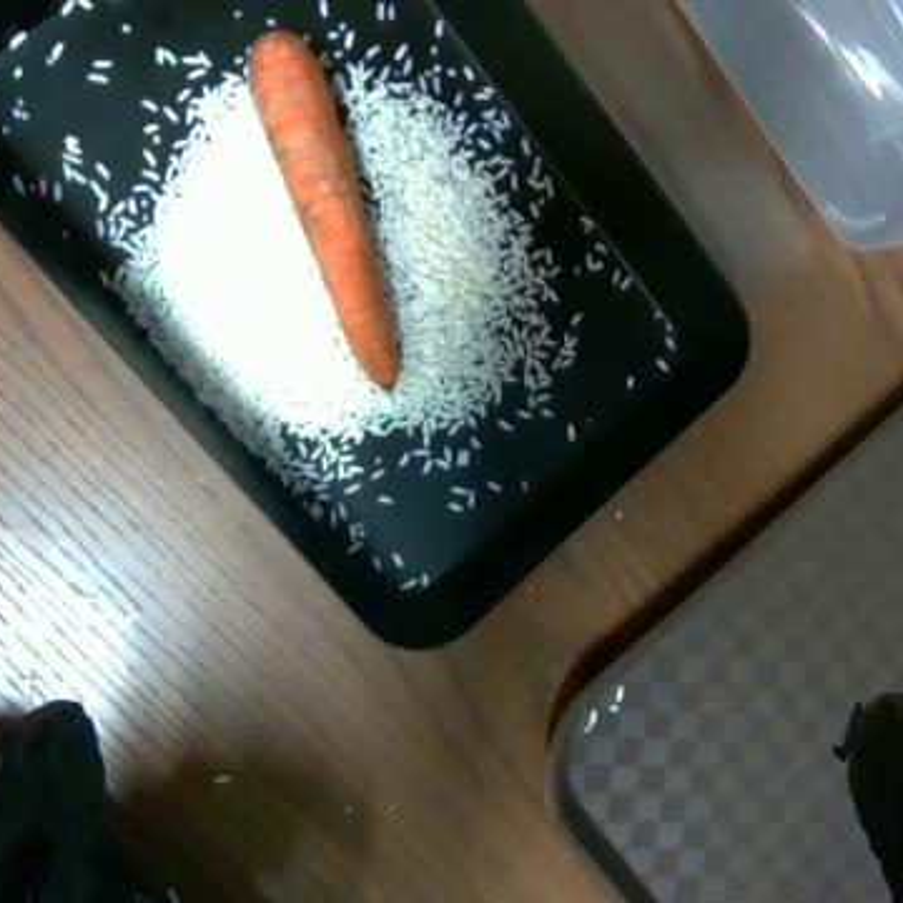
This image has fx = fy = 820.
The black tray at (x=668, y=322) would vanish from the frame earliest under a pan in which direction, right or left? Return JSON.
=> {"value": "left"}
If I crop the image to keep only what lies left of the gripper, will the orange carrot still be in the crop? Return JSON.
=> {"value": "yes"}
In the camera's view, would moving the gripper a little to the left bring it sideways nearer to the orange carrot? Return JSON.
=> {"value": "yes"}
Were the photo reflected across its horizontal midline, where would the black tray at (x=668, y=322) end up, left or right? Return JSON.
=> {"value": "right"}
